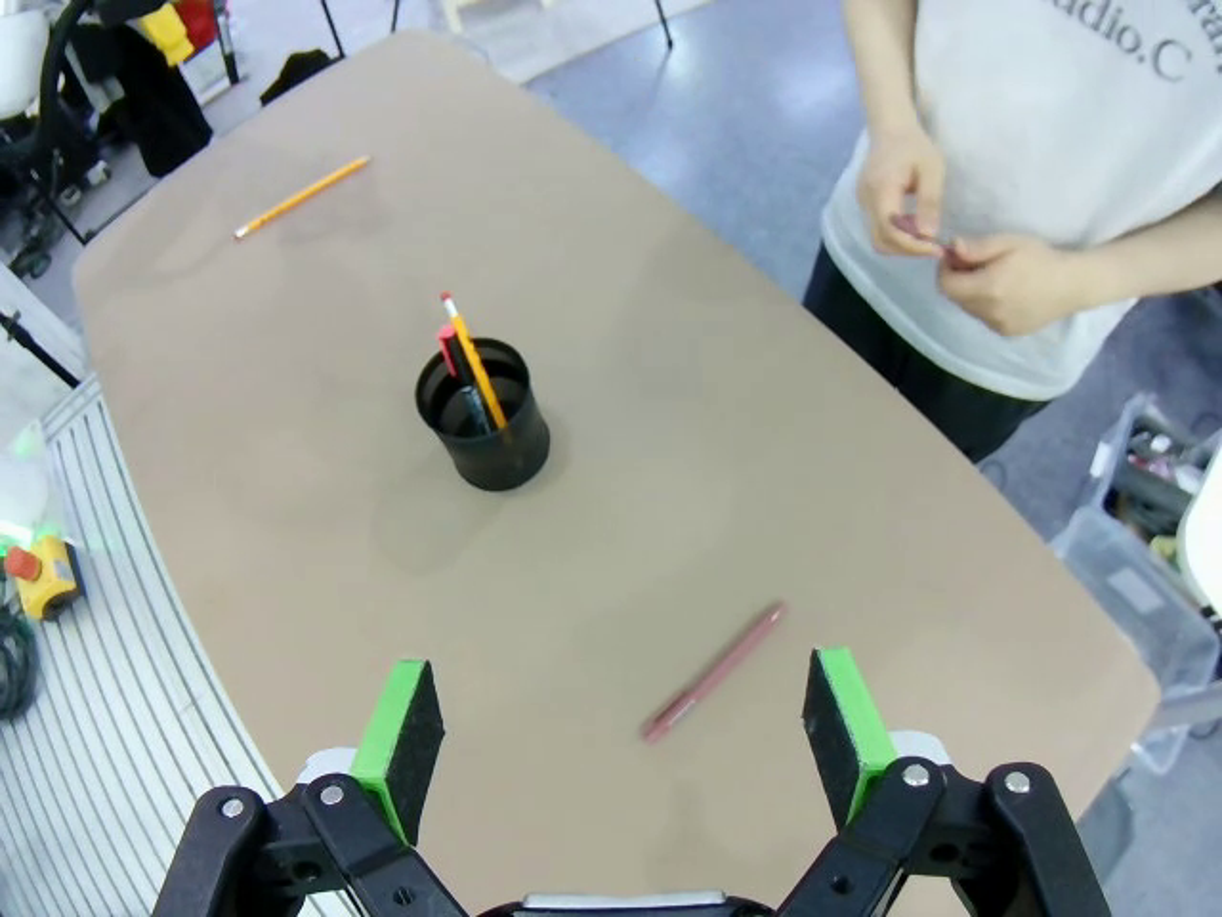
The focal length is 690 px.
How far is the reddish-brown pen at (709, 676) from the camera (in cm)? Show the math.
Real size: about 14.0 cm
Endpoints: (645, 739), (784, 605)
Size in the image = sqrt((784 - 645)^2 + (739 - 605)^2) = 193 px
Distance from the camera = focal length * real size / size in the image = 690 * 14.0 / 193 = 50.1 cm
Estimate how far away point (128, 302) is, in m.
0.667
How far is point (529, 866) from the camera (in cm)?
44.0
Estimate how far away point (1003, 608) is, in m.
0.484
